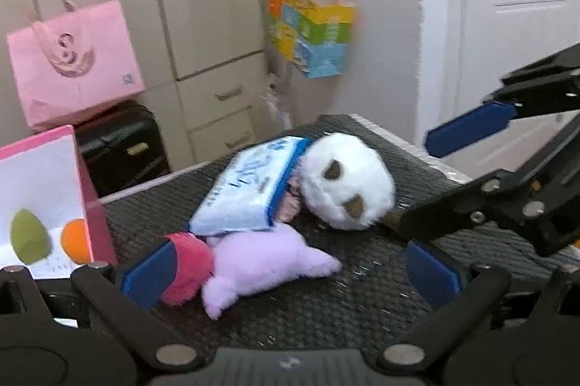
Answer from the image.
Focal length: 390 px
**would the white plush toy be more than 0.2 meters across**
No

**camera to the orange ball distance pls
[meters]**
~0.304 meters

